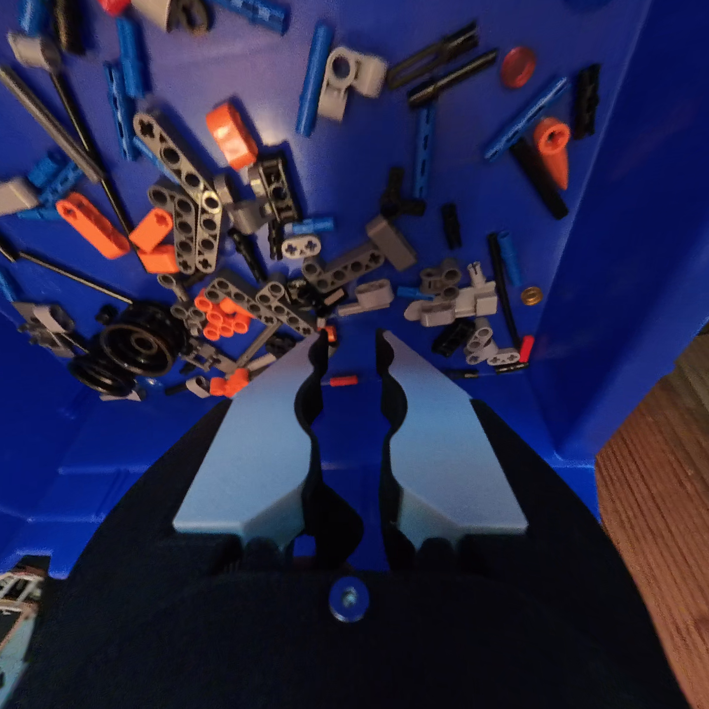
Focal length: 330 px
For the point at (681, 389) and the point at (273, 168), how much farther from the camera is the first? Round it. Tell me briefly.
Close to 8 inches.

How far back from the lens is the point at (527, 292)? Round it. Tell me briefly.
I'd estimate 6 inches.

Depth to the point at (150, 146), please. Round it. Tell me briefly.
Maybe 4 inches.

Can you measure the point at (19, 146) to the point at (150, 146)? Round it. Tell me briefly.
2 inches

Give the 3D distance separating the point at (527, 292) and the point at (273, 168). Round it. Tell me briefly.
~4 inches

i need the depth for the point at (188, 295)
Round it. Tell me briefly.
It's roughly 6 inches from the lens.

